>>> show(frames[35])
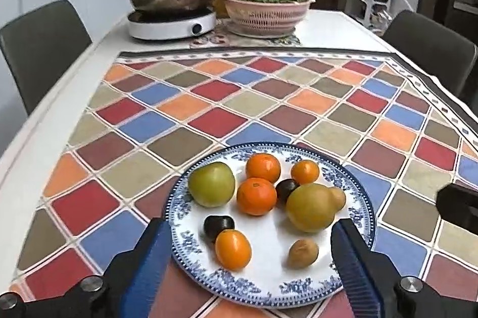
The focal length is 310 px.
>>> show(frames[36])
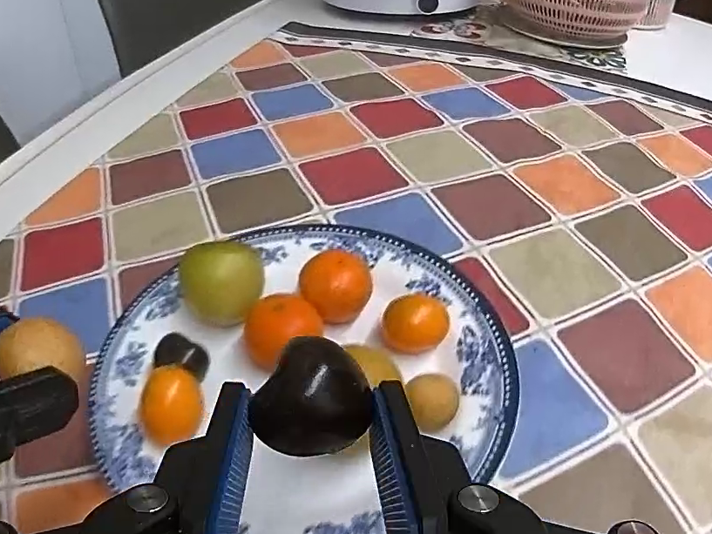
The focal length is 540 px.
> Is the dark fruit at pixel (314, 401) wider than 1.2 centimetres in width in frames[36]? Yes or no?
yes
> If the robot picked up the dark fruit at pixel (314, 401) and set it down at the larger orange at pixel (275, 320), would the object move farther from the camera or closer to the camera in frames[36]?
farther
